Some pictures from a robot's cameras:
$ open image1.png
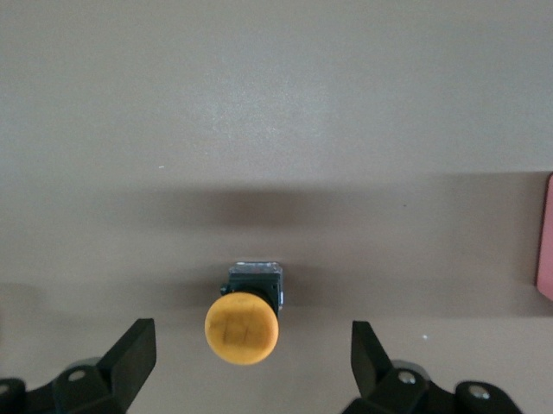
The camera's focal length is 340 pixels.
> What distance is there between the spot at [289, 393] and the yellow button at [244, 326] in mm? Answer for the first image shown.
129
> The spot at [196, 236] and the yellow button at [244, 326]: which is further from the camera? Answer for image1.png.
spot at [196, 236]
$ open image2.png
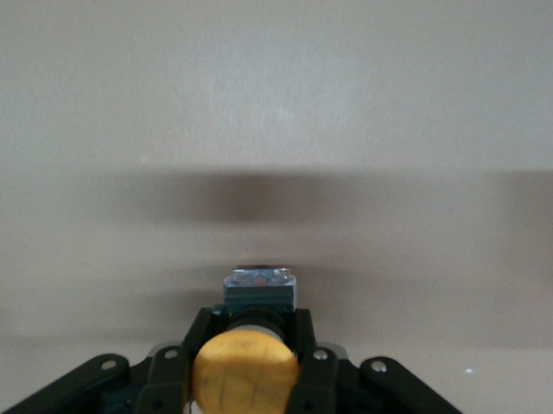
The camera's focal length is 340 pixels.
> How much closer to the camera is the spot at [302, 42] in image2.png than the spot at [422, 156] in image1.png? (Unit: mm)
62
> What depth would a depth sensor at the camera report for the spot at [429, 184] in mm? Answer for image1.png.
244
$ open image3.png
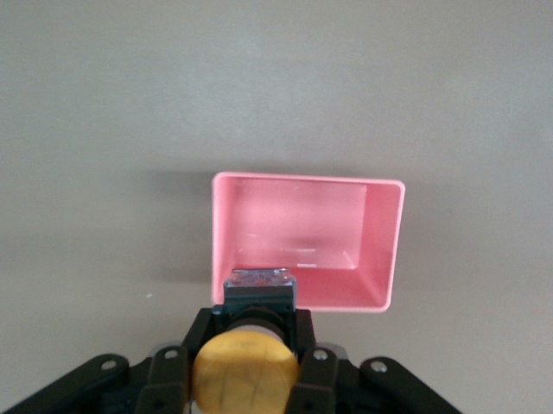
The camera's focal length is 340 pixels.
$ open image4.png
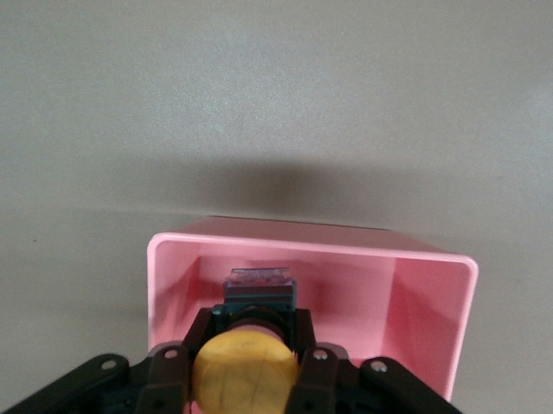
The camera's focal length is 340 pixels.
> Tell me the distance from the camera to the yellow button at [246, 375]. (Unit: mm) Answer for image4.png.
113
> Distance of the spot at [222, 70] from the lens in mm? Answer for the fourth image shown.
196
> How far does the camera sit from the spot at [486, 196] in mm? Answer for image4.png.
215
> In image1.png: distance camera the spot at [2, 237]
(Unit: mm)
242
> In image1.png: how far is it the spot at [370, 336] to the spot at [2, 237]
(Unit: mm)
264
